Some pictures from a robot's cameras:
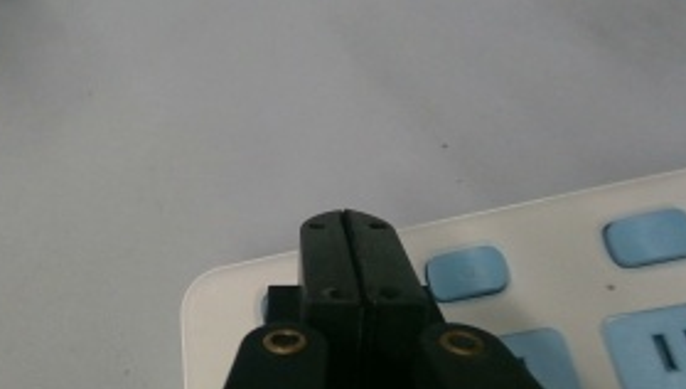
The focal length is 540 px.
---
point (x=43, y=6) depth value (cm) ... 24.1
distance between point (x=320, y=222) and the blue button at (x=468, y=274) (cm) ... 4.3
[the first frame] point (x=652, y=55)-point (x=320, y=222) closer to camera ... point (x=320, y=222)
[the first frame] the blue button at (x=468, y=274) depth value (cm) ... 13.1
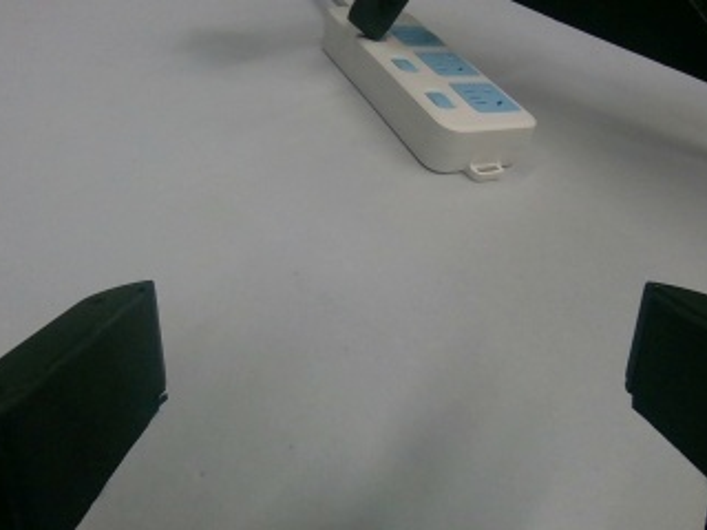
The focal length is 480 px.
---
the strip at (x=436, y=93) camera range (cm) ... 27.5
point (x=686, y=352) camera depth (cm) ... 7.9
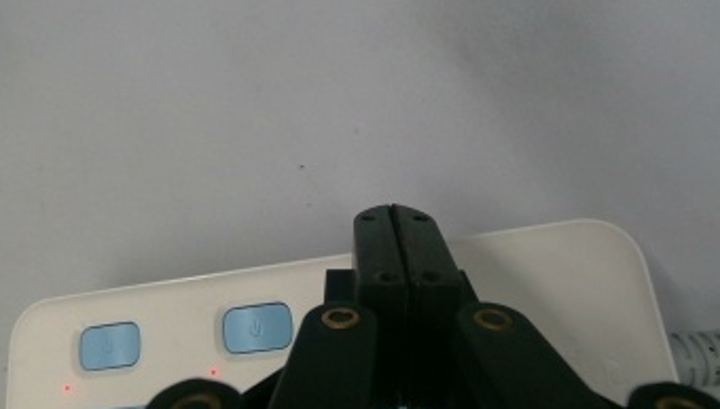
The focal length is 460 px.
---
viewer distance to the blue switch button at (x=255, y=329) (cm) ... 11.4
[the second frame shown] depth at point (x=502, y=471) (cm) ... 15.8
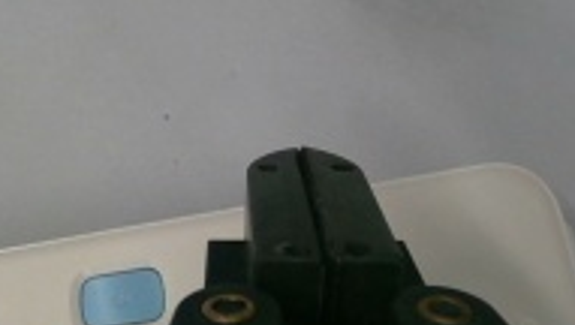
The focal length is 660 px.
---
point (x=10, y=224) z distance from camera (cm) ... 17.3
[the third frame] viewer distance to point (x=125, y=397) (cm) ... 11.5
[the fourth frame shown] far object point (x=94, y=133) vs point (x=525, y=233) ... point (x=94, y=133)
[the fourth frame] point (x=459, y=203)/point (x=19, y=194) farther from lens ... point (x=19, y=194)
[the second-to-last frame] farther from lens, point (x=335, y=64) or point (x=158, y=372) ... point (x=335, y=64)
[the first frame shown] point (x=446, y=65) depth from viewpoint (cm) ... 19.1
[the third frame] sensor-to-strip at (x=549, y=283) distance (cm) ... 10.6
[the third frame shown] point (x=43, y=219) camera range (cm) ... 16.6
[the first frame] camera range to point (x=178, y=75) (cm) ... 21.0
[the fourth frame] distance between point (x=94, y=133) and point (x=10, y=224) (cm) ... 3.4
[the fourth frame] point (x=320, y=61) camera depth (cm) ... 17.9
